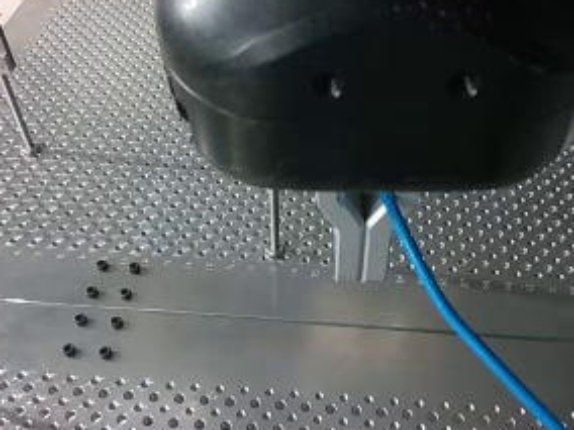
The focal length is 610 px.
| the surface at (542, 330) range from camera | 53 centimetres |
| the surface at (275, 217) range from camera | 57 centimetres |
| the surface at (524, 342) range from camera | 52 centimetres |
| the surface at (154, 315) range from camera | 54 centimetres |
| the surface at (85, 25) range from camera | 87 centimetres |
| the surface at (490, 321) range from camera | 54 centimetres |
